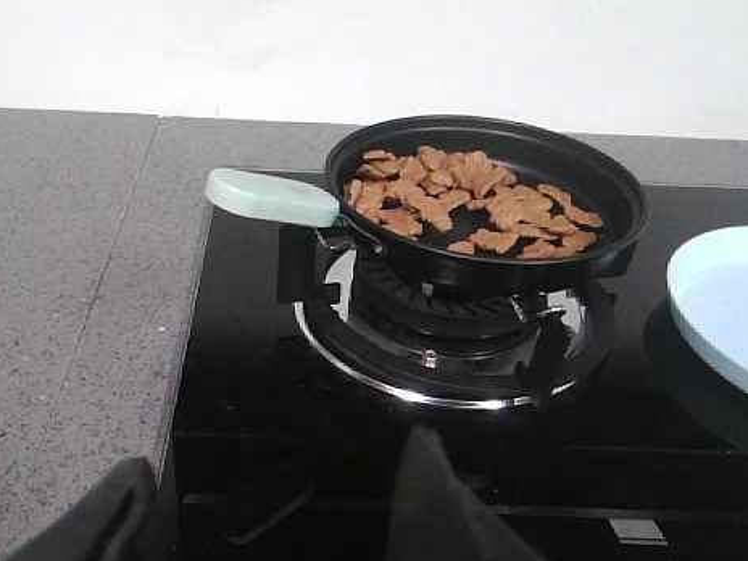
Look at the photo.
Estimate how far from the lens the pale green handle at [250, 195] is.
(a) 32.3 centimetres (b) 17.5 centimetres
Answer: a
